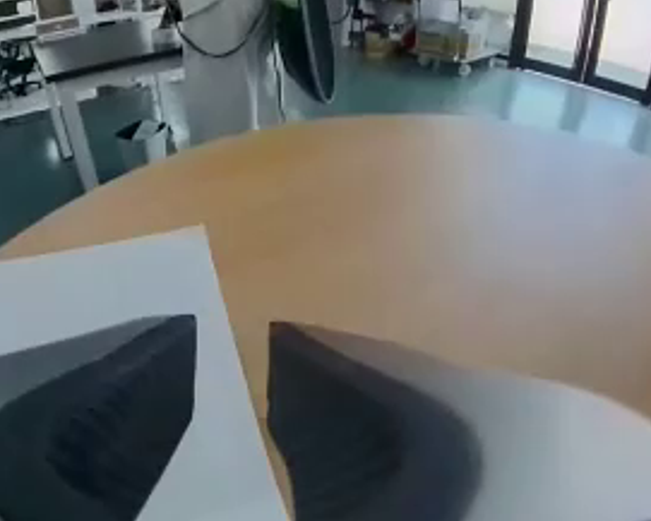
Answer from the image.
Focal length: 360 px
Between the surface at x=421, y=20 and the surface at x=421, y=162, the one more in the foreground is the surface at x=421, y=162.
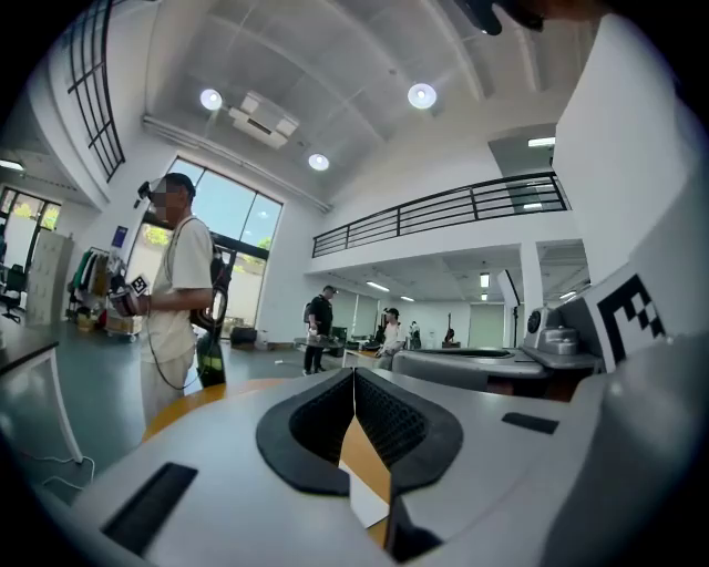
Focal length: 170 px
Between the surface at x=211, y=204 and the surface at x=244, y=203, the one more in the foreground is the surface at x=211, y=204.
